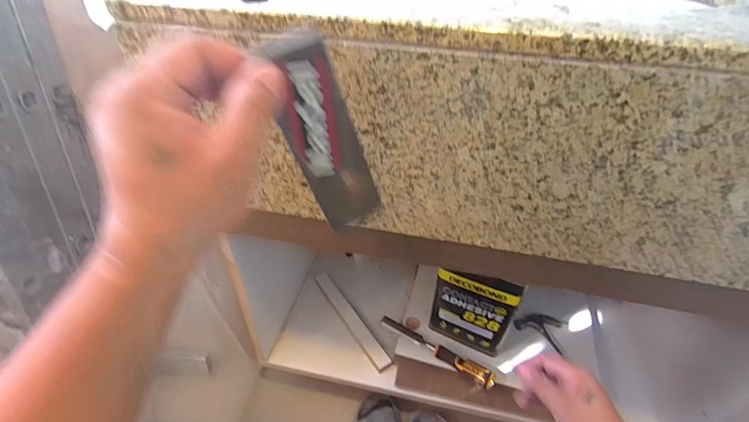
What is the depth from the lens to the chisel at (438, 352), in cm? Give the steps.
Edge pixels: (384, 315), (494, 385)
Real span across the view ≈ 29.1 cm
Span in pixels = √((494 - 384)² + (385 - 315)²) = 130 px
Focal length ≈ 380 px
Depth = focal length × real span / span in pixels = 380 × 29.1 / 130 = 85.1 cm
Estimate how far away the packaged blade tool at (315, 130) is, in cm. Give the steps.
Edge pixels: (285, 33), (352, 223)
Real span across the view ≈ 12.6 cm
Span in pixels = √((352 - 285)² + (223 - 33)²) = 201 px
Depth = focal length × real span / span in pixels = 380 × 12.6 / 201 = 23.8 cm
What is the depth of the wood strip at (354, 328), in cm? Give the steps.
Edge pixels: (320, 274), (386, 369)
Real span across the view ≈ 29.1 cm
Span in pixels = √((386 - 320)² + (369 - 274)²) = 116 px
Depth = focal length × real span / span in pixels = 380 × 29.1 / 116 = 95.3 cm
